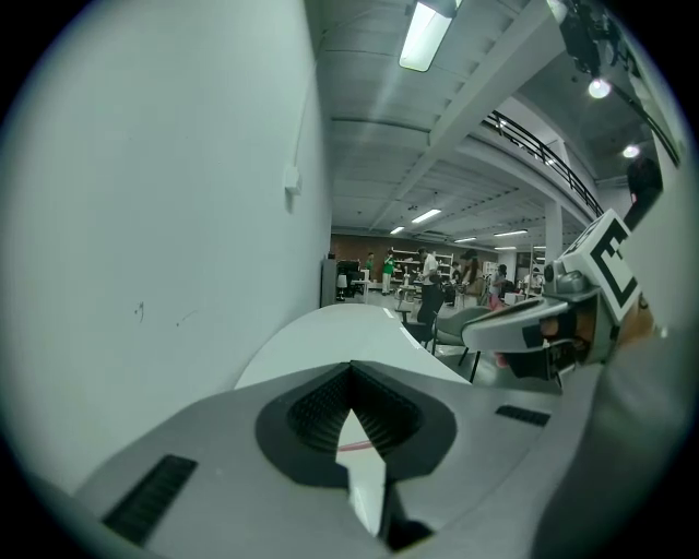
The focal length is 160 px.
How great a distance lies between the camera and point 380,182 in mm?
2834

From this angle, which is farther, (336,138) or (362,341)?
(336,138)

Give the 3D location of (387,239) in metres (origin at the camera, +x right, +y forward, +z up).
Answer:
(1.163, 4.747, 1.243)

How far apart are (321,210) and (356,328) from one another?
1173 mm

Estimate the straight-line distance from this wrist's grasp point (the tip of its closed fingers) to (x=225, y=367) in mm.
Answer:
346

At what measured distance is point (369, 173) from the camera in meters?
2.520

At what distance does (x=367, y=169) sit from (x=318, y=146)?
5.866 feet

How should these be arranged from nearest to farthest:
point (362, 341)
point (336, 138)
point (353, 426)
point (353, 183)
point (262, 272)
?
point (353, 426) < point (262, 272) < point (362, 341) < point (336, 138) < point (353, 183)

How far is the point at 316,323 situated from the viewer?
72.4cm

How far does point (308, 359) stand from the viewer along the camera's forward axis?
1.466ft

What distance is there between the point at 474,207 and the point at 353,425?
15.286 feet

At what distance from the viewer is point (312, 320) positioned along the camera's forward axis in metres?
0.753

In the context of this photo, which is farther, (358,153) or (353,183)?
(353,183)

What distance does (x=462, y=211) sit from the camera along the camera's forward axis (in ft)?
11.634

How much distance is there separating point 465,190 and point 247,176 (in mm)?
3762

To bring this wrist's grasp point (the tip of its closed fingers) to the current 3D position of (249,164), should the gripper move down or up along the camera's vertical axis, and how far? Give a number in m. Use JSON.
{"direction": "up", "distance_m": 0.336}

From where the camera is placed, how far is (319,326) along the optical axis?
690mm

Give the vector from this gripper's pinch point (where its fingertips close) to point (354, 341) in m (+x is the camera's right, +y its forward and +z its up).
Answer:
(0.016, 0.474, -0.166)

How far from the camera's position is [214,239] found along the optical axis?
0.253m

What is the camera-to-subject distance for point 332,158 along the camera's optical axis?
6.057 feet

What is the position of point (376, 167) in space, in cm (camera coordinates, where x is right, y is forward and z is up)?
(45.5, 233.1, 183.6)

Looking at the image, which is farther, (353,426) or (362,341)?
(362,341)

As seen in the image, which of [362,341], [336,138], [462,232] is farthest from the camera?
[462,232]

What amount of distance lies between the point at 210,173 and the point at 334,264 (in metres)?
1.457

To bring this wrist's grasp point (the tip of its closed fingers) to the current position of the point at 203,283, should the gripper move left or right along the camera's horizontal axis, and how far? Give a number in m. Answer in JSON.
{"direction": "left", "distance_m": 0.260}

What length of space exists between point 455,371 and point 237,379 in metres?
1.910

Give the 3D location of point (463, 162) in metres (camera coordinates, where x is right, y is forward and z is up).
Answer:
(1.404, 1.501, 1.453)
